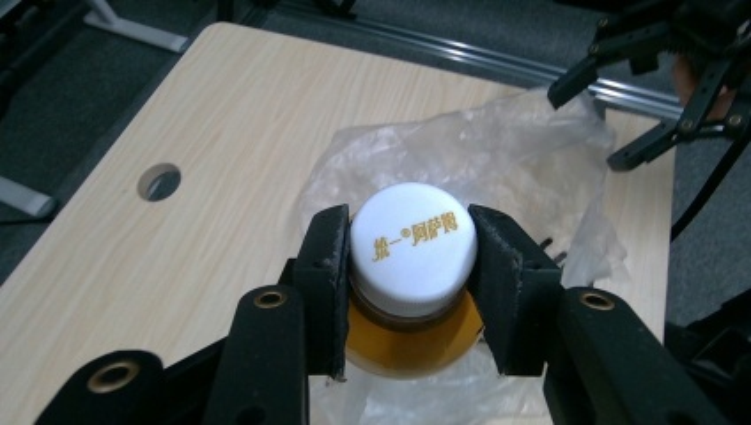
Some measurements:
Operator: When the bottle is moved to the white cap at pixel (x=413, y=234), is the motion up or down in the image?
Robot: Up.
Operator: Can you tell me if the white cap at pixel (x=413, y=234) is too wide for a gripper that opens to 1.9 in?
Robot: No.
